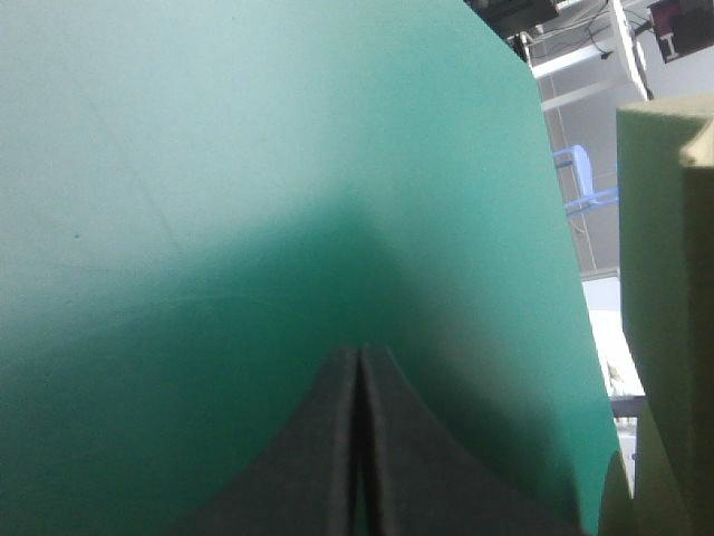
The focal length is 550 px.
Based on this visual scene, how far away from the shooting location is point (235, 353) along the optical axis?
217 mm

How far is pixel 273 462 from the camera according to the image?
0.075 metres

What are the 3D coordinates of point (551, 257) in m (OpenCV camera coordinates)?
(0.233, 0.019, 0.651)

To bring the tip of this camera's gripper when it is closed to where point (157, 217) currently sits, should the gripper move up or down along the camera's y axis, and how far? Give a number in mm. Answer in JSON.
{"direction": "up", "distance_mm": 40}

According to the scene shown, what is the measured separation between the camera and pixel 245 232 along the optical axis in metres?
0.237

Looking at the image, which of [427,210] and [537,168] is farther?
[537,168]

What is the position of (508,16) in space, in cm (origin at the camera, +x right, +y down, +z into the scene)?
(88.4, -128.0, 316.8)

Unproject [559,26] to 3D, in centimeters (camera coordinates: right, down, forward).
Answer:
(134.7, -140.0, 363.1)

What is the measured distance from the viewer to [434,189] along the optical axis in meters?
0.413

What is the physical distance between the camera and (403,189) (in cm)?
36.9

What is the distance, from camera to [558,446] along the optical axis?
19.91 inches

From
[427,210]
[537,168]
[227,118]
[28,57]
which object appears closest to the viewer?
[28,57]

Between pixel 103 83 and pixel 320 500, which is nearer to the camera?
pixel 320 500

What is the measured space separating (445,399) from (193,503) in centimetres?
19.9

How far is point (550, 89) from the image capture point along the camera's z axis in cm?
384.2

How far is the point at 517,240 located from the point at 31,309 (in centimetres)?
46.8

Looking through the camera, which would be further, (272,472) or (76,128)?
(76,128)

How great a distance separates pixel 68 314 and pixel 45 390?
23 millimetres

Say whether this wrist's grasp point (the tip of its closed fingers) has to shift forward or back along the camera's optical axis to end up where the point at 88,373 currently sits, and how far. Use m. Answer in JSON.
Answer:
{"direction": "forward", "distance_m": 0.048}

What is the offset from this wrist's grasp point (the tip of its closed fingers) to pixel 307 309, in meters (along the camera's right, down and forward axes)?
(-0.023, 0.001, 0.139)

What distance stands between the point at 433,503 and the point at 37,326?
138 millimetres

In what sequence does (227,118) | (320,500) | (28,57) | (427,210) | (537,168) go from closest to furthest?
(320,500) < (28,57) < (227,118) < (427,210) < (537,168)

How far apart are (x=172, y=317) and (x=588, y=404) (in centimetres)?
56.8

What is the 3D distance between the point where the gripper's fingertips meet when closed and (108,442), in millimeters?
94

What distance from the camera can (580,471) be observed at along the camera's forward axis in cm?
54.1

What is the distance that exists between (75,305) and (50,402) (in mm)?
29

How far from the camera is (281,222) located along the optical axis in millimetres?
258
